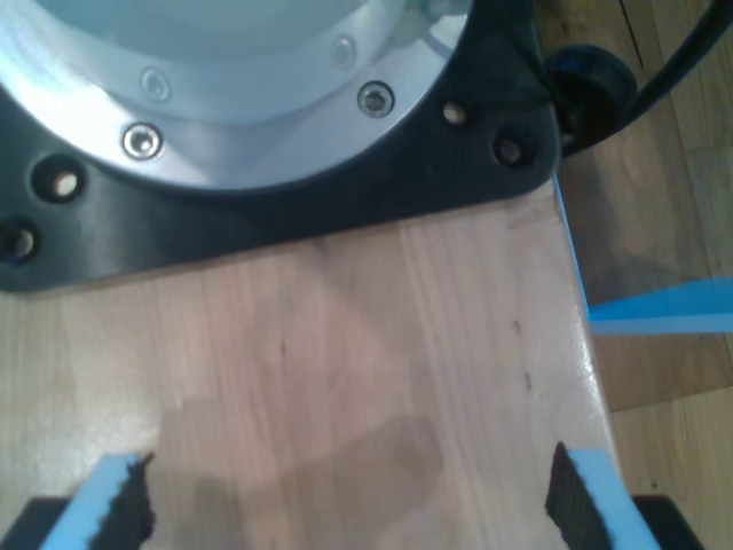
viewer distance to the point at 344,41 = 11 cm
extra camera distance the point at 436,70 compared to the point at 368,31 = 5 cm
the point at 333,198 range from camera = 16 cm
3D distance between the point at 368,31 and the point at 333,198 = 5 cm
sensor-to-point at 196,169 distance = 15 cm
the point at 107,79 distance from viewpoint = 11 cm
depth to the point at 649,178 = 111 cm
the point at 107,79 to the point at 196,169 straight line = 4 cm
